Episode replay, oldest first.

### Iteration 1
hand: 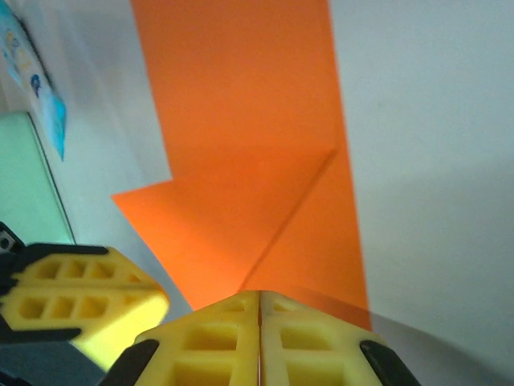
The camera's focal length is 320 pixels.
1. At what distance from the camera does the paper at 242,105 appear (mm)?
About 113 mm.
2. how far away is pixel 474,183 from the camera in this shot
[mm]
Estimated at 67 mm.
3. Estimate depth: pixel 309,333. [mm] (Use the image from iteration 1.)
Estimated at 72 mm.

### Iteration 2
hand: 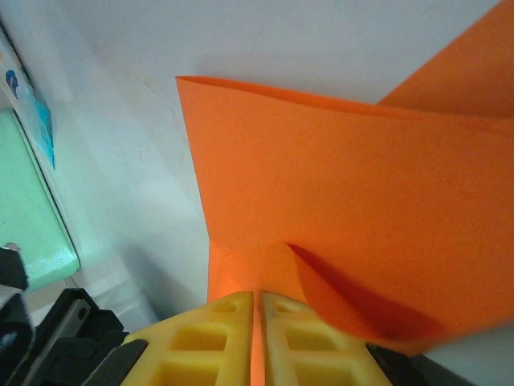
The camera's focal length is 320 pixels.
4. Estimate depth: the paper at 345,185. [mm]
Around 60 mm.
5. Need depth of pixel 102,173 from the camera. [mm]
Estimated at 185 mm.
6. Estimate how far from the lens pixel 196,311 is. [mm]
Maybe 77 mm.
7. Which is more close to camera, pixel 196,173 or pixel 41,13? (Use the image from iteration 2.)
Pixel 196,173.

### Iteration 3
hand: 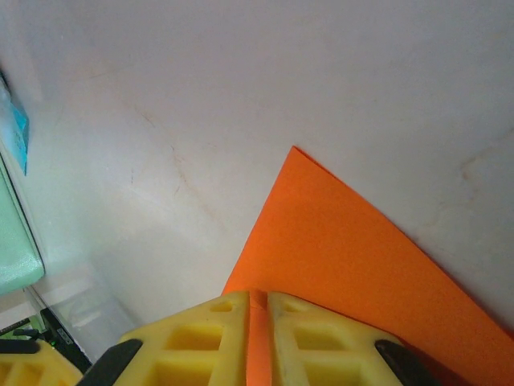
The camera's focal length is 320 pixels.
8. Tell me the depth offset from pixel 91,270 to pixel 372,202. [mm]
Around -166 mm, I think.
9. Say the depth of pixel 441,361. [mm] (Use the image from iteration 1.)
It's 83 mm away.
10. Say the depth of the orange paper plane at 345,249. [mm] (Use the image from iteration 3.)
It's about 71 mm away.
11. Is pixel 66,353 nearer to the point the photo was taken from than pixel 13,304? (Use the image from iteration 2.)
No.
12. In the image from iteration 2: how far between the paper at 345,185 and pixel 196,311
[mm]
Estimated: 47 mm.
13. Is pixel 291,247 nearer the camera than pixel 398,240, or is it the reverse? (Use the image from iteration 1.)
The nearer one is pixel 398,240.
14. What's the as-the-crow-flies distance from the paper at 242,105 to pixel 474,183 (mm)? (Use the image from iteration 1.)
roughly 75 mm
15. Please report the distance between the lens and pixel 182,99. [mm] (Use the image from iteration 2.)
It's roughly 90 mm from the lens.
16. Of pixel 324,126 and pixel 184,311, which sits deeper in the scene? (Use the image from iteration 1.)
Pixel 184,311 is further away.
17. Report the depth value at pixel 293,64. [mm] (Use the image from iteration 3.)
About 67 mm from the camera.
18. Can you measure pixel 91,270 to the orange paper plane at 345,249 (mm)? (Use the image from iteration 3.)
I'd say 217 mm.
